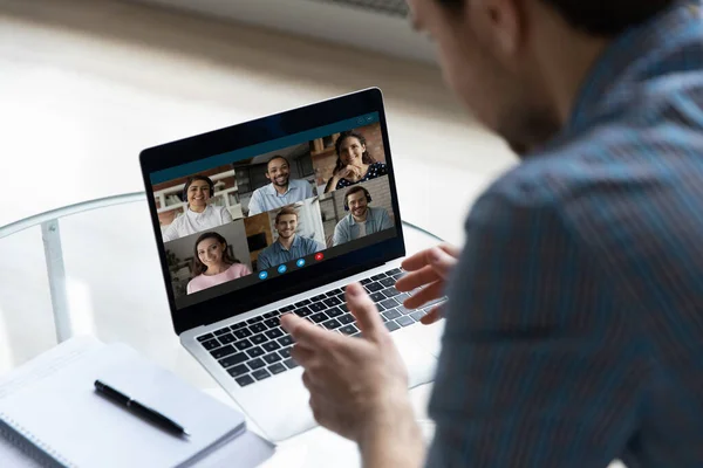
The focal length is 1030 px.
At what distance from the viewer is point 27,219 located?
5.16ft

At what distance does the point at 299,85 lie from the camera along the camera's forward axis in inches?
123

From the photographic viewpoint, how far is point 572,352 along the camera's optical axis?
0.66 metres

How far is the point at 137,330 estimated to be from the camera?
133cm

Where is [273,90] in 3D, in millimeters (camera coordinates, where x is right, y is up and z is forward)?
(-235, 432, 3104)

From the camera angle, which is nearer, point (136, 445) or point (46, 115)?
point (136, 445)

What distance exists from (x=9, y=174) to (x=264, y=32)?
1117mm

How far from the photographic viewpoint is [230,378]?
120 cm

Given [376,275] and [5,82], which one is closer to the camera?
[376,275]

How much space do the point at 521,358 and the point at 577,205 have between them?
0.11m

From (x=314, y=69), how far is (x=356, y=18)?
0.74ft

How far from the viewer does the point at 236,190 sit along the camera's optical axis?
1306mm

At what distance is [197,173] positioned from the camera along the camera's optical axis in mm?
1279

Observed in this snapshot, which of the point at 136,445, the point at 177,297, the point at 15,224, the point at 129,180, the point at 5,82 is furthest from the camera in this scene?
the point at 5,82

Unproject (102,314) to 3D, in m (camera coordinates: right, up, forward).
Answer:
(-0.33, -0.11, 1.38)

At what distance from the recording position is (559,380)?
0.67 meters

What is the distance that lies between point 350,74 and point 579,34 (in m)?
2.53

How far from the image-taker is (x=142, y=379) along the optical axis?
3.84 feet

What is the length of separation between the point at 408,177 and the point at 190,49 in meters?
1.08

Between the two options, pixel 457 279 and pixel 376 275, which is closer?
pixel 457 279

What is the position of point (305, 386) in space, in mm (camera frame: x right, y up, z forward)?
(-48, -157, 1060)

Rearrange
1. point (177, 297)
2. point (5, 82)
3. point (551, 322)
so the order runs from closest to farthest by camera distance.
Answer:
1. point (551, 322)
2. point (177, 297)
3. point (5, 82)

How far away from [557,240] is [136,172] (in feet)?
7.22
